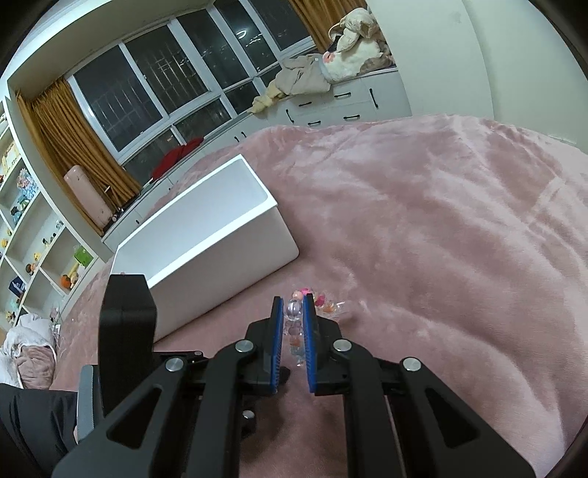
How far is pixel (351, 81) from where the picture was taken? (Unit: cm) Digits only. 110.0
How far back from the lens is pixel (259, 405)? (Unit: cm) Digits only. 16.3
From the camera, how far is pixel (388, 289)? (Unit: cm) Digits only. 18.9
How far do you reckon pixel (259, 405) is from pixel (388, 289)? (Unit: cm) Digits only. 15.8
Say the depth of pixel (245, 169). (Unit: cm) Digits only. 34.3
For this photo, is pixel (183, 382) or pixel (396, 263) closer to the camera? pixel (183, 382)
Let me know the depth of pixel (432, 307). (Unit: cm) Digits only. 15.4
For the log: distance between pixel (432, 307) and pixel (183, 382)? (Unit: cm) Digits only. 17.8
